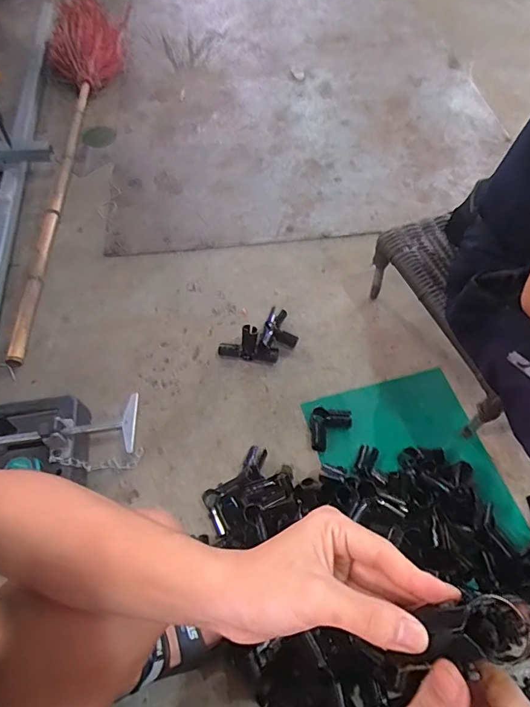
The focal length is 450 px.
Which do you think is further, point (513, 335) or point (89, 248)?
point (89, 248)

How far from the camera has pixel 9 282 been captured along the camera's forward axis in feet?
3.404

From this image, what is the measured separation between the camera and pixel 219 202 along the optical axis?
122.3 centimetres

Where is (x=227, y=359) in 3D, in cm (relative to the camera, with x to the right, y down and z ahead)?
(-8.1, 1.3, 96.4)

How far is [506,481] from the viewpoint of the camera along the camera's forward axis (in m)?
0.846

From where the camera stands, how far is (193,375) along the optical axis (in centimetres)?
95.1

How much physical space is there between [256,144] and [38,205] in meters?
0.646

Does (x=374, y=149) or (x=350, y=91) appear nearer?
(x=374, y=149)

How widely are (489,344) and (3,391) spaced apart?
91.6 centimetres

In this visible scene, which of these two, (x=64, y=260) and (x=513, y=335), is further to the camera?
(x=64, y=260)

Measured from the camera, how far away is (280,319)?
101.0 centimetres

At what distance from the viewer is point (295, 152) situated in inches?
52.60

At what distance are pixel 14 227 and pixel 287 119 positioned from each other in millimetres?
894

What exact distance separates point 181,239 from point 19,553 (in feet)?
3.065

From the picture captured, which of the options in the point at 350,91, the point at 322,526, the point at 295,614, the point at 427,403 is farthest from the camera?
the point at 350,91

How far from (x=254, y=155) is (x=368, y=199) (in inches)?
14.38

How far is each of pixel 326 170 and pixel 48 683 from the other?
128.7 cm

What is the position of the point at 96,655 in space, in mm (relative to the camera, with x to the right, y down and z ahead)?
(-134, 240, 364)

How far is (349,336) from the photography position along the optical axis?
1.008 meters

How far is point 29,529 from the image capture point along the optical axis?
33.1cm

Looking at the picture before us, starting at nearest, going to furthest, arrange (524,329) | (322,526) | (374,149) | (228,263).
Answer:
(322,526)
(524,329)
(228,263)
(374,149)

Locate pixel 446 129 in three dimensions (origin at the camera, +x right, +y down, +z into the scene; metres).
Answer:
(0.568, -0.704, 1.378)

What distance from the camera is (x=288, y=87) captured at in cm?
149.9
